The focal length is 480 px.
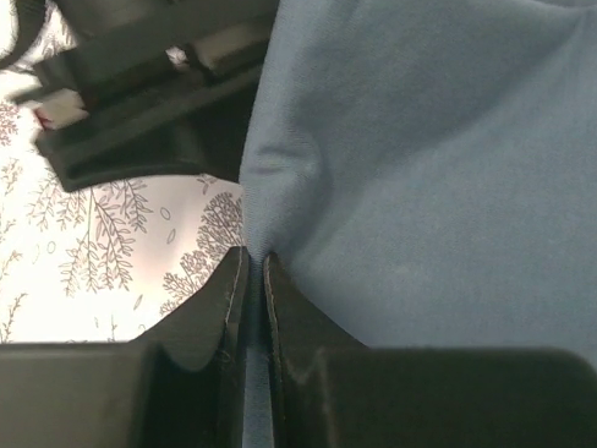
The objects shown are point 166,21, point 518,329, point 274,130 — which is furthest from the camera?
point 518,329

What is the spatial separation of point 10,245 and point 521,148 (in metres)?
0.262

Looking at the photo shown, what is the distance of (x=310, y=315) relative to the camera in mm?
94

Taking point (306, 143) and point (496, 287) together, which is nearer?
point (306, 143)

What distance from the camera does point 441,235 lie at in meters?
0.181

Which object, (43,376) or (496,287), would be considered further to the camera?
(496,287)

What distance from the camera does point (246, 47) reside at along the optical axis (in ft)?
0.438

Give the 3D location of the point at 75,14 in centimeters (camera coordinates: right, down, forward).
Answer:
(-6.2, -5.8, 12.6)

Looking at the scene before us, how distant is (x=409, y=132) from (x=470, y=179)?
0.097ft

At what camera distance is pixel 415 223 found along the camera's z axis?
18.1 centimetres

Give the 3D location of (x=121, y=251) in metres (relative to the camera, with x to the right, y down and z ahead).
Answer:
(-0.091, 0.014, 0.242)

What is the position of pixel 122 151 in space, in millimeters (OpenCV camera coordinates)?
(-50, -21, 132)

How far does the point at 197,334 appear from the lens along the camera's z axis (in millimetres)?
82

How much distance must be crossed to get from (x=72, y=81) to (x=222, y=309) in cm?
6.6

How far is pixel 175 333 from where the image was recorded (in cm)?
8.2

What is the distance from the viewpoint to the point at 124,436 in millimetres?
37

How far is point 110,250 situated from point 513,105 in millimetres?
196

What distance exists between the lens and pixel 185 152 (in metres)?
0.140

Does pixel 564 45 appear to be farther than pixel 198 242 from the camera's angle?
No

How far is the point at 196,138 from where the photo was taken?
14.2 cm

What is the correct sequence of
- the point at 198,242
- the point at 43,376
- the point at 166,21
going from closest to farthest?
the point at 43,376 < the point at 166,21 < the point at 198,242

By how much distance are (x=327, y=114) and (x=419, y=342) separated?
0.286 feet

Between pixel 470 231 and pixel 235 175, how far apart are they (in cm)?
8.8
